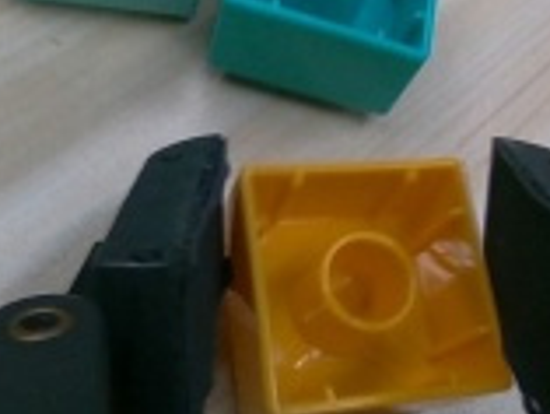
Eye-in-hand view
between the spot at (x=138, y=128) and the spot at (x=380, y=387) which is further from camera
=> spot at (x=138, y=128)
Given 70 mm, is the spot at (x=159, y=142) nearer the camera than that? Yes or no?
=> no
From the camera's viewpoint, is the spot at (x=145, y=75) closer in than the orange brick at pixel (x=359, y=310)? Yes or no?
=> no
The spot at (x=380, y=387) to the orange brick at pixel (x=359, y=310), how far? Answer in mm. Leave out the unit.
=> 10
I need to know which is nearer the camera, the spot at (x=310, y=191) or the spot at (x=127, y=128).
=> spot at (x=310, y=191)
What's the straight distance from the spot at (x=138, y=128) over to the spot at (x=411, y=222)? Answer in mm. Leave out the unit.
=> 48
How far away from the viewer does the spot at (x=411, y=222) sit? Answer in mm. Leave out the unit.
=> 102
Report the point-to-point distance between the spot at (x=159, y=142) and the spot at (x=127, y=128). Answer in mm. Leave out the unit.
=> 6
